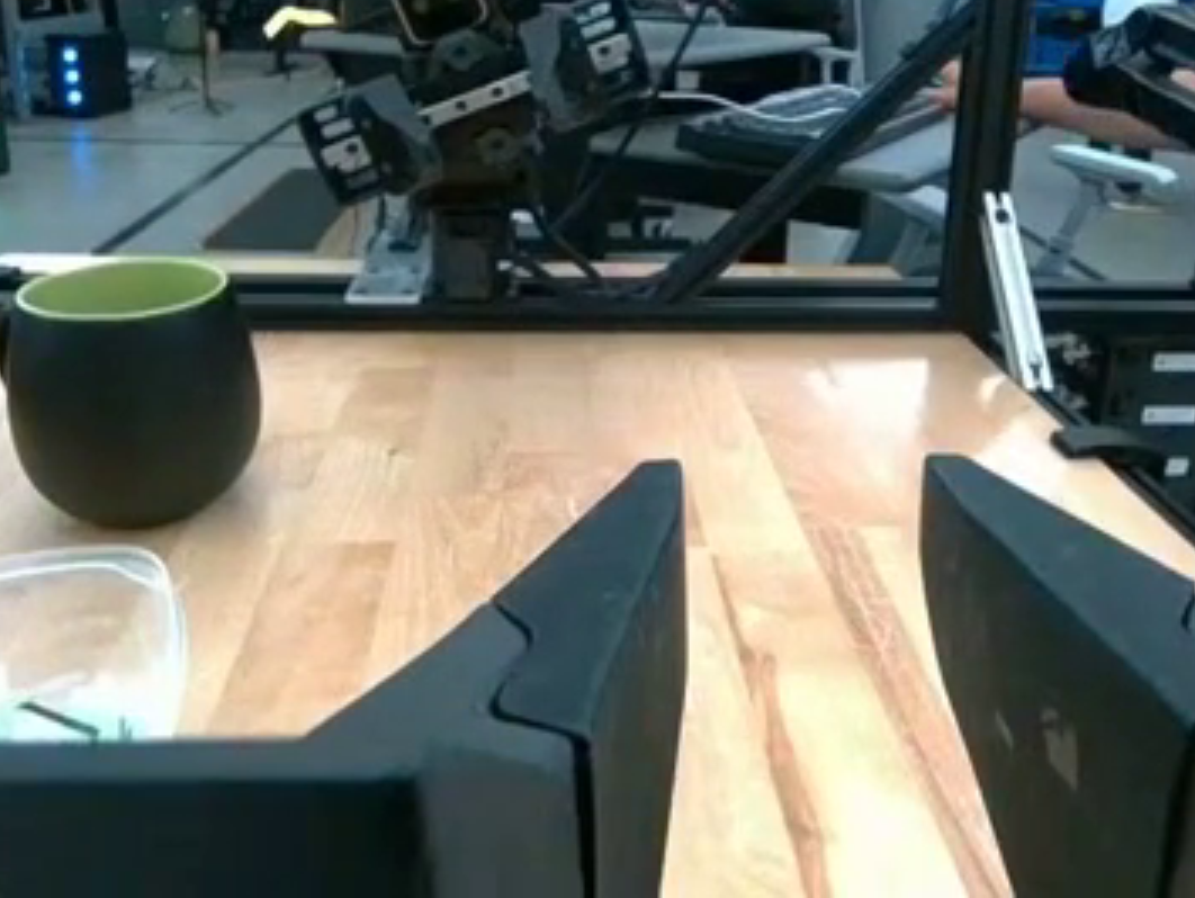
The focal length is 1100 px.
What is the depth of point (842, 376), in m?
0.711
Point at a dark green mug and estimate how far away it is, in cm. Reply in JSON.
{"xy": [126, 362], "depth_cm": 45.0}
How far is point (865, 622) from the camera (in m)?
0.445
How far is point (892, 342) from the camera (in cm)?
78.1
